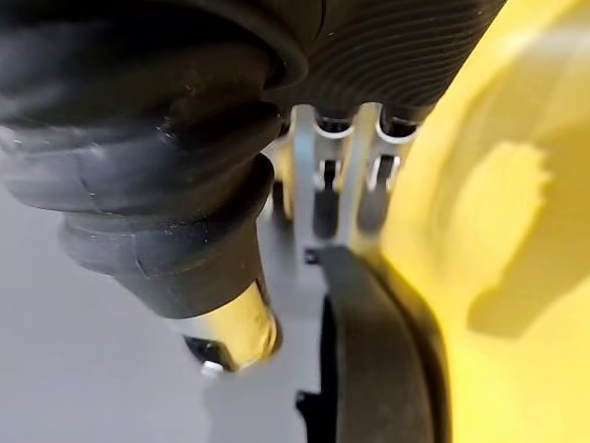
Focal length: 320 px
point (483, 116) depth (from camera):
222 millimetres
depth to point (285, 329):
190 millimetres
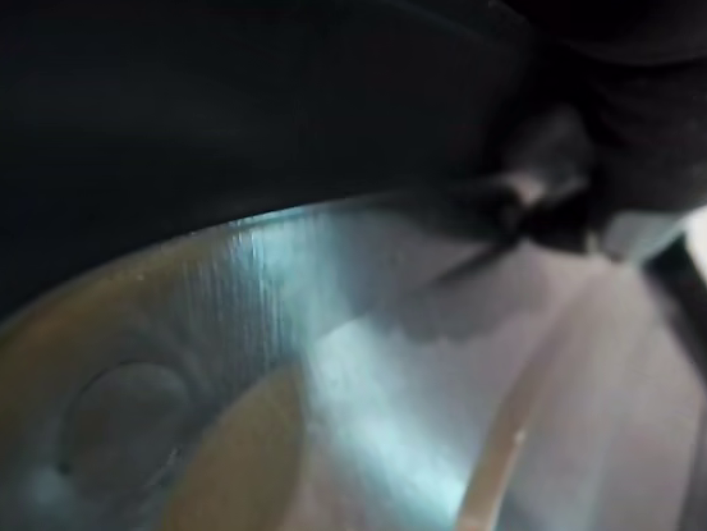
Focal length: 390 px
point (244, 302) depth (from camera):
74 millimetres
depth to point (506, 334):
108 millimetres
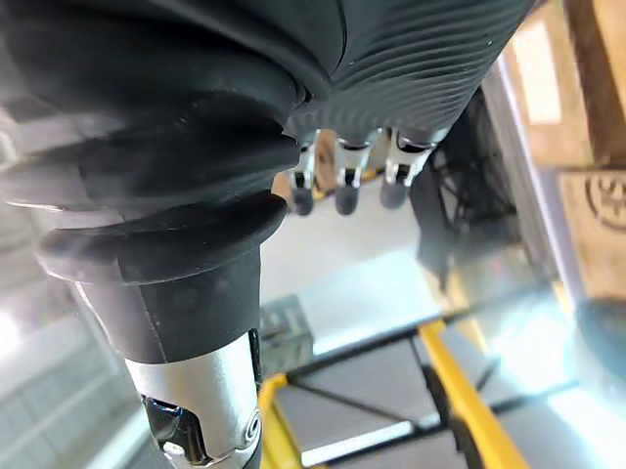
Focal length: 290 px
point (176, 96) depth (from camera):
47 millimetres
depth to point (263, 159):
63 millimetres
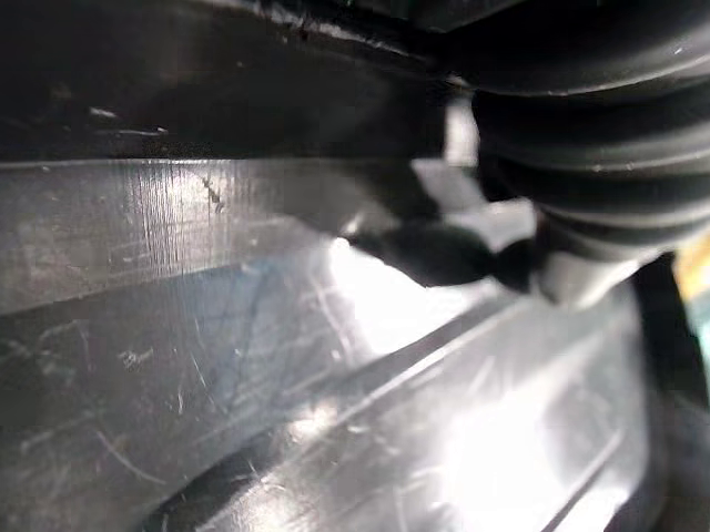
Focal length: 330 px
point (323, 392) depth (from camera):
71 millimetres
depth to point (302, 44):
60 millimetres
